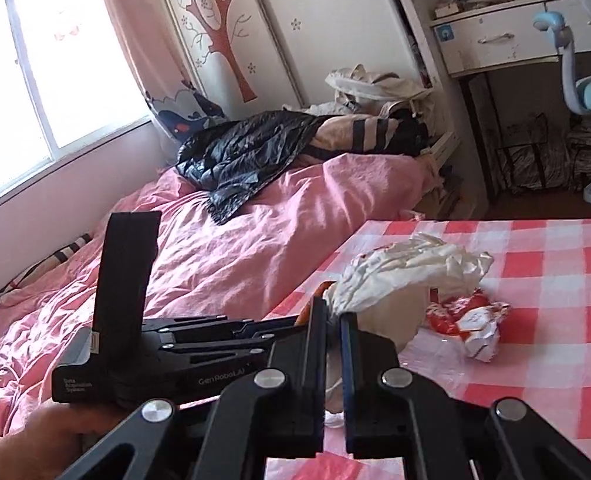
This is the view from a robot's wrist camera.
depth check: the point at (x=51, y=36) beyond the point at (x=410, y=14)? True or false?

true

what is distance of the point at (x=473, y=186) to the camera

125.6 cm

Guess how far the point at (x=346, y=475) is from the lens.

26.3 cm

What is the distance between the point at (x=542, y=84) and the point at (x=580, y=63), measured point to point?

22.1 cm

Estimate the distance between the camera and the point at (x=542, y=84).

123.2 cm

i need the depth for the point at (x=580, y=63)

105.1 cm

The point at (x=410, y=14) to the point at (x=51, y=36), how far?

168.9 cm

